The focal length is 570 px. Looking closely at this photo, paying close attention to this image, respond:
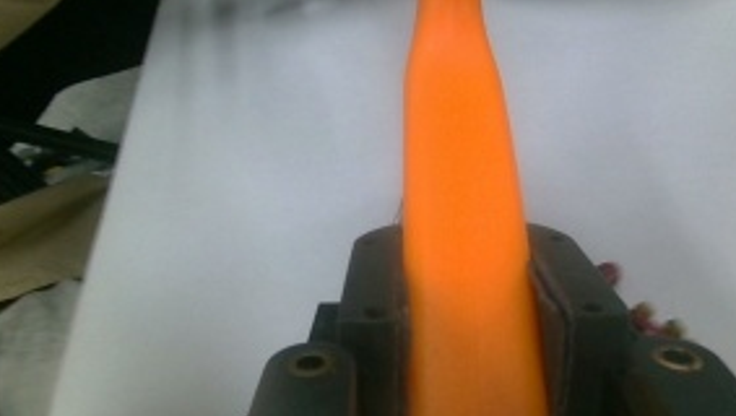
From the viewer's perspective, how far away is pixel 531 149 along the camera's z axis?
0.640 feet

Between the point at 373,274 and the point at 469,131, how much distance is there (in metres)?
0.029

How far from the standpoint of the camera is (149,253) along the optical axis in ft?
0.741

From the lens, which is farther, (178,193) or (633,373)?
(178,193)

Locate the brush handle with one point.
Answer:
(469,269)

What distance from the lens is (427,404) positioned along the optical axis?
0.076 meters

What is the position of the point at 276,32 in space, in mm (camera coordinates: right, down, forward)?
(-47, -91, 303)

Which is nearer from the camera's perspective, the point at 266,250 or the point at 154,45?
the point at 266,250

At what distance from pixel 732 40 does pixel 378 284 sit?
0.186 m

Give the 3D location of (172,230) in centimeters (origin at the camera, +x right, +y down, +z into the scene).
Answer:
(-7.7, 0.9, 22.9)

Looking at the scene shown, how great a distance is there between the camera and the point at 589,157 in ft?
0.606

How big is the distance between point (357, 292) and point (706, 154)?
14.1 centimetres

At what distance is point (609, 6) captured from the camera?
9.10 inches

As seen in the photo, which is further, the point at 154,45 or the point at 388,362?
the point at 154,45

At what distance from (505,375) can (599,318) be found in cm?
1.5

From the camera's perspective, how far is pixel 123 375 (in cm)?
19.1

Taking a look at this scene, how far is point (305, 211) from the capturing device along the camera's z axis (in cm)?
21.2

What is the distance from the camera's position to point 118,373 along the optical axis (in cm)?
19.3
